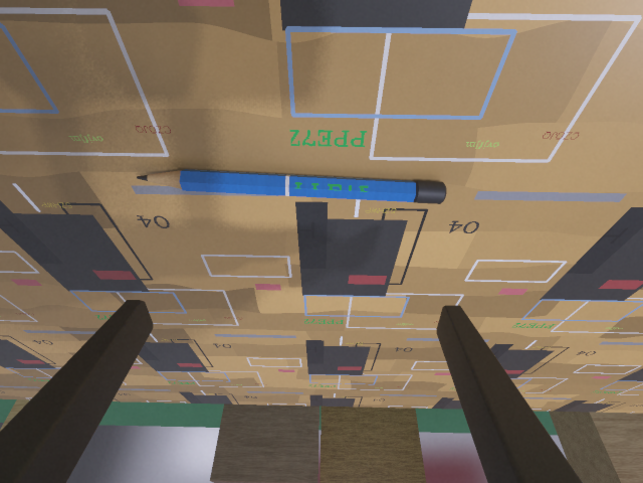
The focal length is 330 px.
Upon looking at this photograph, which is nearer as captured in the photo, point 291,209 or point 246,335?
point 291,209

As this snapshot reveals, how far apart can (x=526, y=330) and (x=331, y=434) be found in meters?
2.677

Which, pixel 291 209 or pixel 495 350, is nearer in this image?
pixel 291 209

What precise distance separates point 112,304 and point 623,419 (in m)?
1.791

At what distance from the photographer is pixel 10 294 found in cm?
23.7

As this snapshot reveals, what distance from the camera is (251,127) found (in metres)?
0.132

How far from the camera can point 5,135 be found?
137 millimetres

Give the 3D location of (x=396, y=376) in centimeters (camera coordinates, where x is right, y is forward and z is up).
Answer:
(8.0, 35.6, -14.4)

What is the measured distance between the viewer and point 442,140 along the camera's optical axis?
0.444 ft

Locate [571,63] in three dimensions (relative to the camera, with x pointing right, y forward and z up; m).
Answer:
(0.084, 0.112, 0.059)

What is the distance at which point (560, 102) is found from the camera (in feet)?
0.401

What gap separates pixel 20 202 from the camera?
0.548 ft

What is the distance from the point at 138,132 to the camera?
0.135 metres

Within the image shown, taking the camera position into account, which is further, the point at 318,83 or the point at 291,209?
the point at 291,209

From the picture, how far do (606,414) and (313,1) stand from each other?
1788 mm

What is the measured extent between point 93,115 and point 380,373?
0.325m

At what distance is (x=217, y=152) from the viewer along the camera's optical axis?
0.142m
